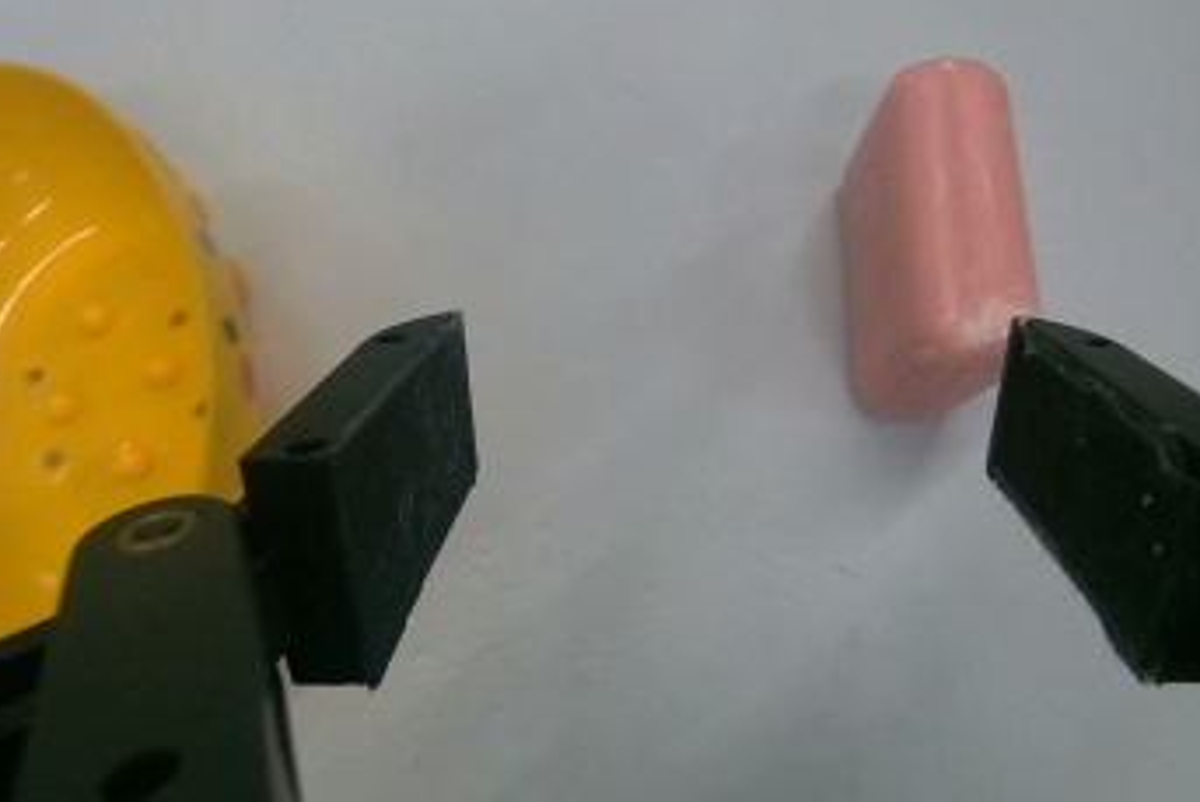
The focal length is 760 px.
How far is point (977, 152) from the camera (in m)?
0.17
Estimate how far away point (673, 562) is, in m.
0.19
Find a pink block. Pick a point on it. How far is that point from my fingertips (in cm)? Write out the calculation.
Where the fingertips would meet: pixel (719, 349), depth: about 10.8 cm
Pink block: pixel (939, 271), depth: about 16.2 cm
Ahead = object depth - fingertip depth = 16.2 - 10.8 = 5.4 cm
Right of the fingertips: about 4.9 cm
Down from the fingertips: about -1.9 cm
Total distance = sqrt(ahead^2 + right^2 + down^2) = sqrt(5.4^2 + 4.9^2 + (-1.9)^2) = 7.5 cm
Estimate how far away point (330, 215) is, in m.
0.21
